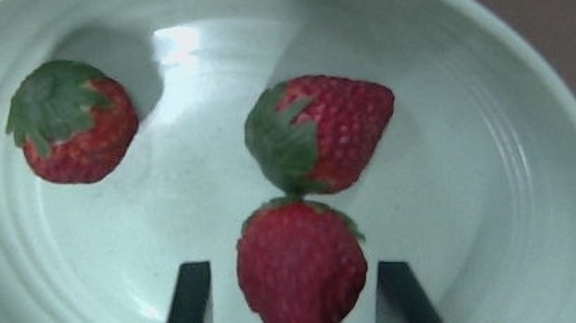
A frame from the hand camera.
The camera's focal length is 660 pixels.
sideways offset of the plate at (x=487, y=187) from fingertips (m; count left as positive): -0.051
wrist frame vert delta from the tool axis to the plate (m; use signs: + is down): -0.021
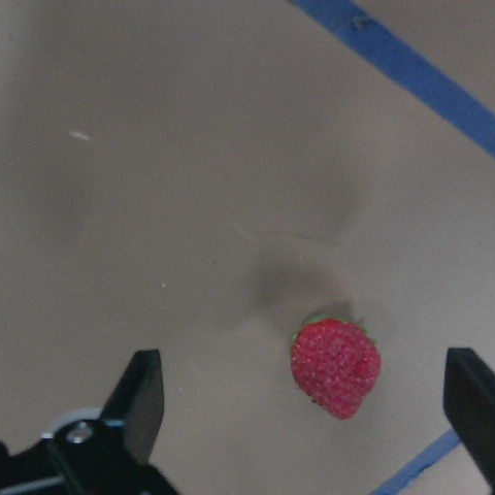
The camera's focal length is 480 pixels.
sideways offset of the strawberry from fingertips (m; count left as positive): -0.011
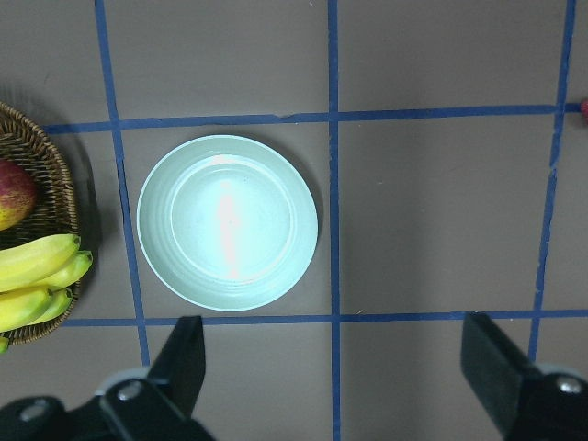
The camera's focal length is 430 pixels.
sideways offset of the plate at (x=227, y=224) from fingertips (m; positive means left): 0.102
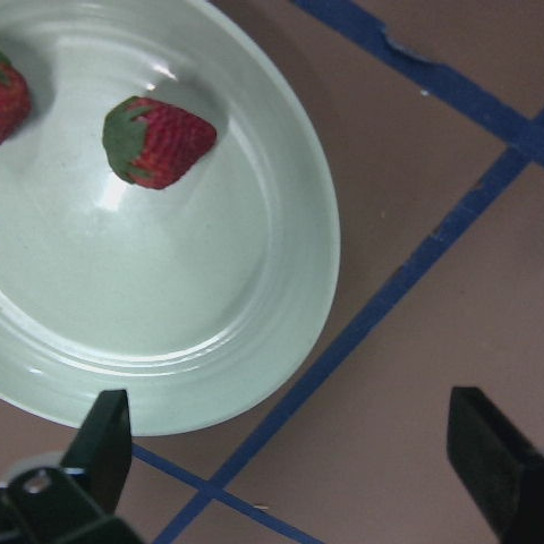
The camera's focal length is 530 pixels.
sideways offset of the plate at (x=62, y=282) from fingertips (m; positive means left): 0.096
